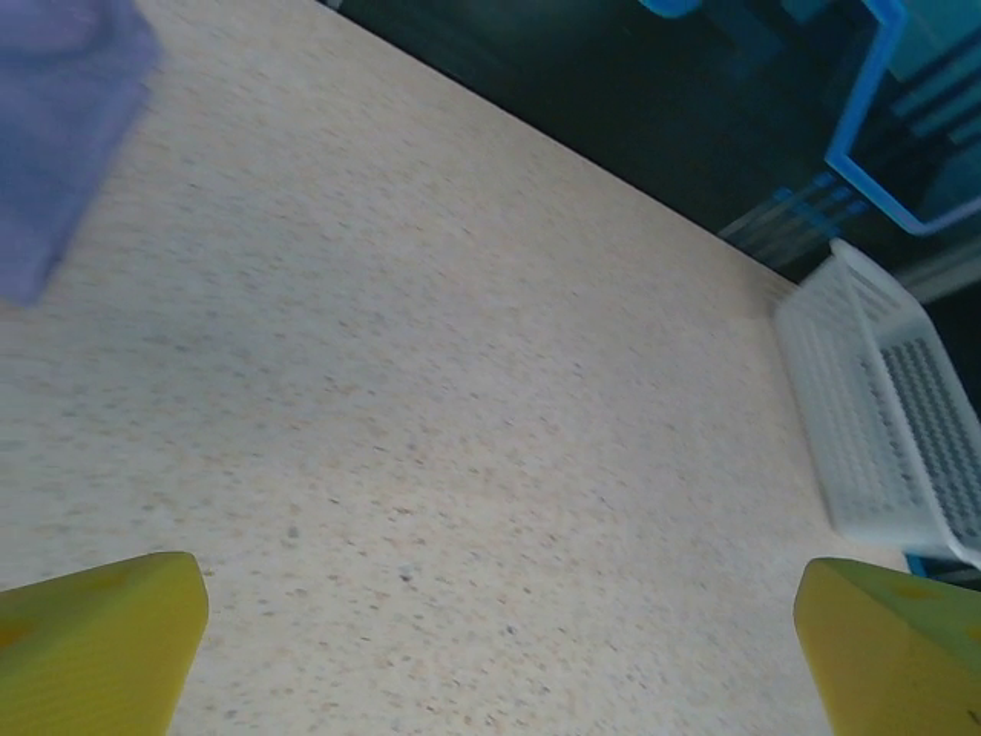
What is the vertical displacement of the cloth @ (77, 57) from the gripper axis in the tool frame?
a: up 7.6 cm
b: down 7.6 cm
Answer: a
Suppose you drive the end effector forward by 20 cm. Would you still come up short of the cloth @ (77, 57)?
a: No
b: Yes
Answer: b
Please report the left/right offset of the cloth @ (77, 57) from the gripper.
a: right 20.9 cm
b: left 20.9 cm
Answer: b
